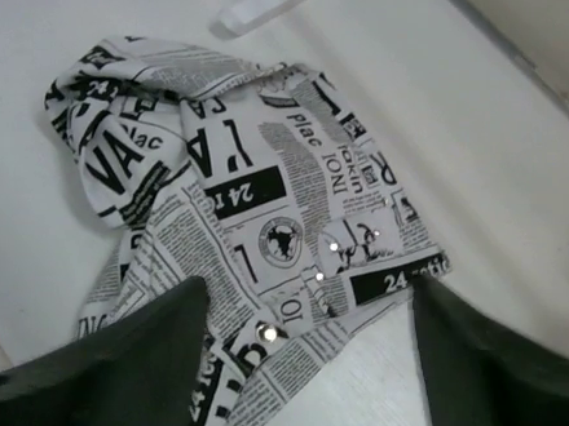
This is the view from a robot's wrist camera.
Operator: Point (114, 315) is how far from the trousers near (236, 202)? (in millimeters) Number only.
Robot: 143
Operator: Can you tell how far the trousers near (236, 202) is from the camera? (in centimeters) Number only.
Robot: 48.2
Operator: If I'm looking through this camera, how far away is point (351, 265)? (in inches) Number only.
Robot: 20.4
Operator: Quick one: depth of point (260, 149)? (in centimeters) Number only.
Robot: 50.1
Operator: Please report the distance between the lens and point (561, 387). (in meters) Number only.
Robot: 0.063
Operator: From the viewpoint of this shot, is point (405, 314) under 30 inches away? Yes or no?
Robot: Yes
